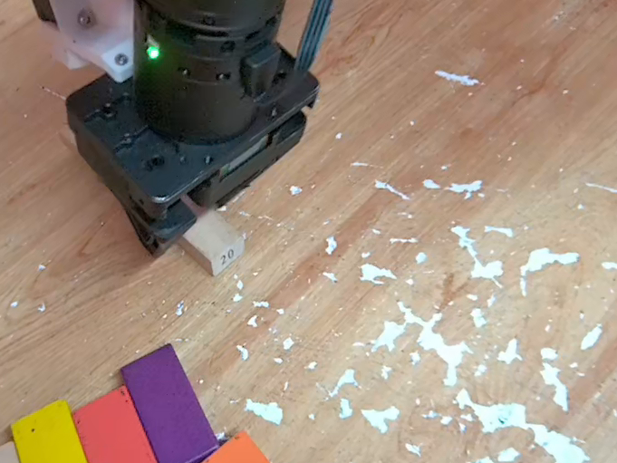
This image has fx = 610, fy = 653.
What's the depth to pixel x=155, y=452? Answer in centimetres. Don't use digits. Twenty-seven centimetres.
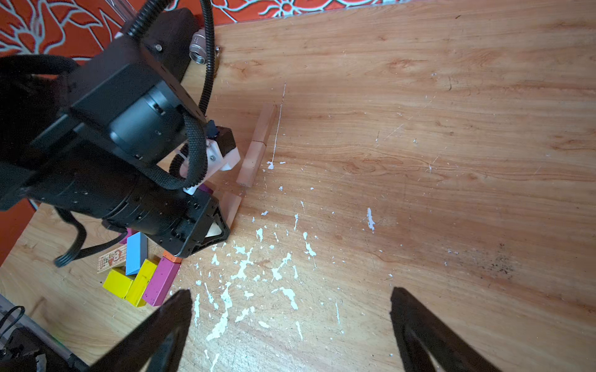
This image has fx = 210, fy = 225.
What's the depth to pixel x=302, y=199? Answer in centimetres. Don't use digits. Thirty-two centimetres.
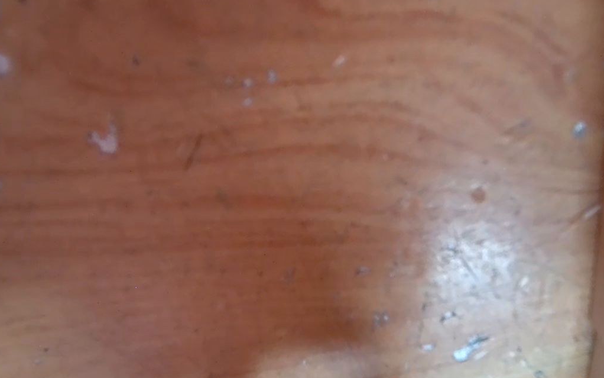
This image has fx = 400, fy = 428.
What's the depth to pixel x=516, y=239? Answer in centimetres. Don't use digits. Seven centimetres.
